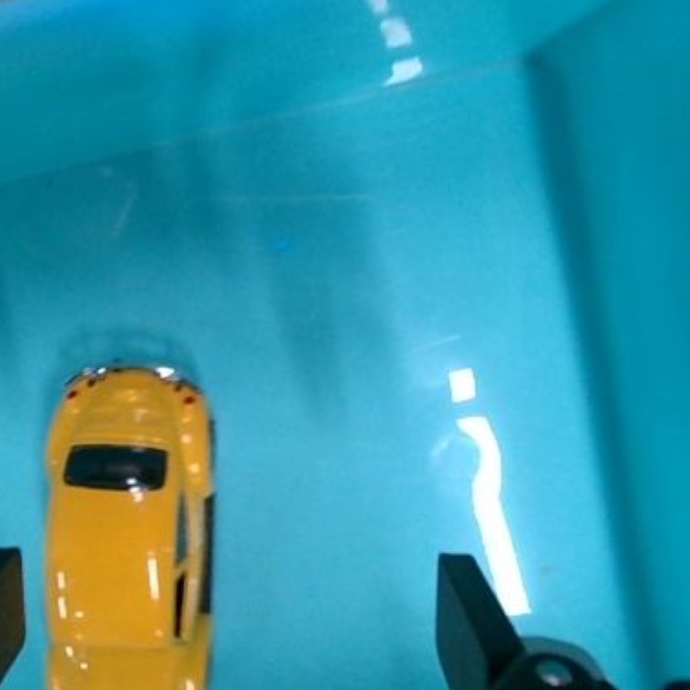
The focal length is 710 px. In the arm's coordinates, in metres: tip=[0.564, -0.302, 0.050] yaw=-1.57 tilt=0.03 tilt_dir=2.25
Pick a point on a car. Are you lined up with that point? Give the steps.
Car: at (131, 543)
Going straight down, the gripper lands at: (250, 483)
Gap right in the picture ≈ -0.029 m
Gap up in the picture ≈ -0.003 m
Picture right, in the arm's axes = (cos(yaw), sin(yaw)) = (cos(-1.57), sin(-1.57)) = (0.001, -1.000)
Picture up, in the arm's axes = (-sin(yaw), cos(yaw)) = (1.000, 0.001)
Move = gap right * picture right + gap up * picture up = -0.029 * (0.001, -1.000) + (-0.003) * (1.000, 0.001) = (-0.003, 0.029) m
Target = tip + move = (0.564, -0.302) + (-0.003, 0.029) = (0.561, -0.273) m
Distance to move = sqrt((-0.003)^2 + 0.029^2) = 0.029 m
Lined up (within 0.02 m)? 0.029 >= 0.02, so no
